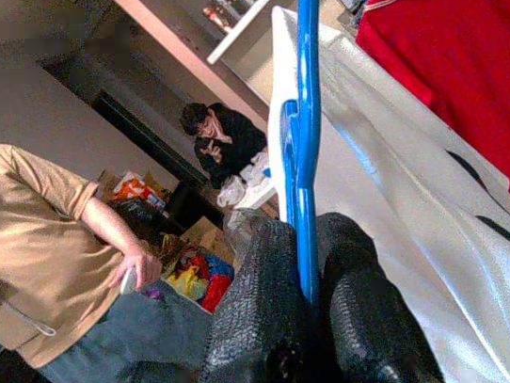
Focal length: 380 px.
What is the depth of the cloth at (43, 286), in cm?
98.8
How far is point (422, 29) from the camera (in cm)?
78.7
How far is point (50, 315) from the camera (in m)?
0.913
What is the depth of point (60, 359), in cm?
93.7
